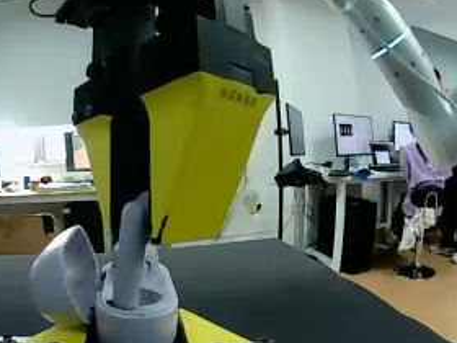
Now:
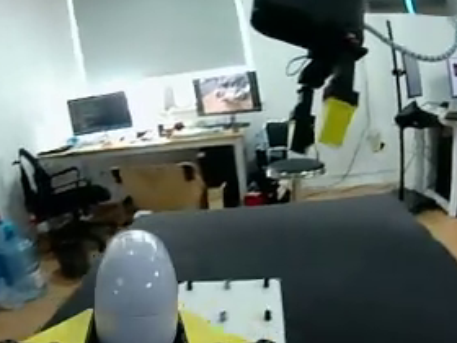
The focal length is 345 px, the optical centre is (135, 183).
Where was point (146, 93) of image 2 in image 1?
[16, 143]
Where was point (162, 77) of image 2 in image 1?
[35, 127]
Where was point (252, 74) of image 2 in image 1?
hidden
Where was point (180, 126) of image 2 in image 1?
[47, 179]
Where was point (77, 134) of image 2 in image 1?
out of view
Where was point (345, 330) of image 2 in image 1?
out of view
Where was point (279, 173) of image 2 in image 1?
hidden
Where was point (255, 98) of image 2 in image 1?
hidden
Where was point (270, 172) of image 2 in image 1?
hidden
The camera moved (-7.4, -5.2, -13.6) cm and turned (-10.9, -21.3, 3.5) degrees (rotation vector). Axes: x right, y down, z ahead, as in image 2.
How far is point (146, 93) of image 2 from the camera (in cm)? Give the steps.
Same point in image 1: (16, 143)
Lens distortion: too large to triangulate
Depth ≈ 305.1 cm
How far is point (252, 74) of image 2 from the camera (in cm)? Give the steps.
Same point in image 1: hidden, so can't triangulate
Depth ≈ 246.2 cm
